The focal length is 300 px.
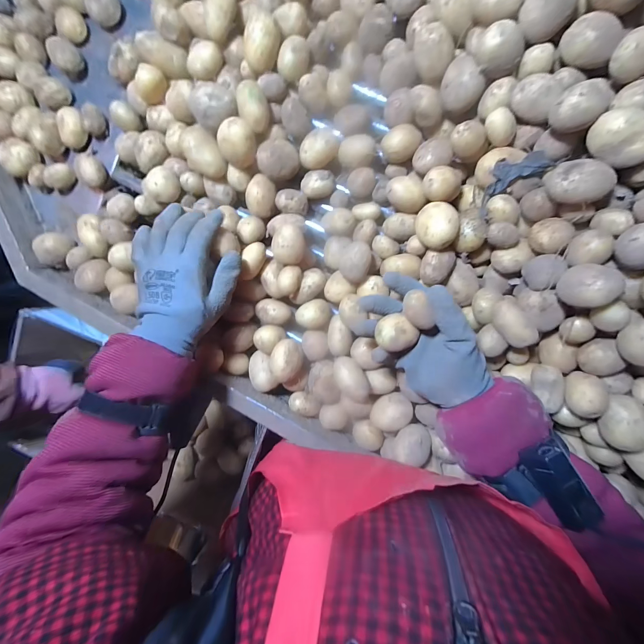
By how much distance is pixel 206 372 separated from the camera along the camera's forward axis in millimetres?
361

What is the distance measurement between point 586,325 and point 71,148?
0.709 meters

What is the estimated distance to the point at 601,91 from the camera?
0.834 ft

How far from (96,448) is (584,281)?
0.472m

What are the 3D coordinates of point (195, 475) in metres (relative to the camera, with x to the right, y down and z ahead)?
(-0.244, 0.296, 0.571)

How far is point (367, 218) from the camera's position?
15.20 inches

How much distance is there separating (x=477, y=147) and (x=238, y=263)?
11.76 inches

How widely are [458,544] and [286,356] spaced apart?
252 mm

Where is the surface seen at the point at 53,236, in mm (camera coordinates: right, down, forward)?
(-399, -127, 439)

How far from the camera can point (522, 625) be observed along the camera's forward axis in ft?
0.446

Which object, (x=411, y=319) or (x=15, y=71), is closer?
(x=411, y=319)

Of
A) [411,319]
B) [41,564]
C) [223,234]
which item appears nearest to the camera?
[41,564]

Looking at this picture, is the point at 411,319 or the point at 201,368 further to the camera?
the point at 201,368

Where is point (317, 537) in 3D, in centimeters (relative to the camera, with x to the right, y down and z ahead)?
(-0.3, 13.5, 18.5)

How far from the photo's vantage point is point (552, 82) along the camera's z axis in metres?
0.281

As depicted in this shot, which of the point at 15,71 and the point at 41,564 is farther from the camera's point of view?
the point at 15,71

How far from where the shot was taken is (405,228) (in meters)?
0.368

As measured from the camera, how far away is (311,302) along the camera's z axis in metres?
0.391

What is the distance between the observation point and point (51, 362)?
50.1 cm

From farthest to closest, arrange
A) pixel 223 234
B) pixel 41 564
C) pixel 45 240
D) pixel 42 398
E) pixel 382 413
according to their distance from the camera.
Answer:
pixel 42 398
pixel 45 240
pixel 382 413
pixel 223 234
pixel 41 564

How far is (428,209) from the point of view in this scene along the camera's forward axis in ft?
1.112

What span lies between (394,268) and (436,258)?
0.049 meters

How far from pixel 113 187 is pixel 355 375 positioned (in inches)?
18.50
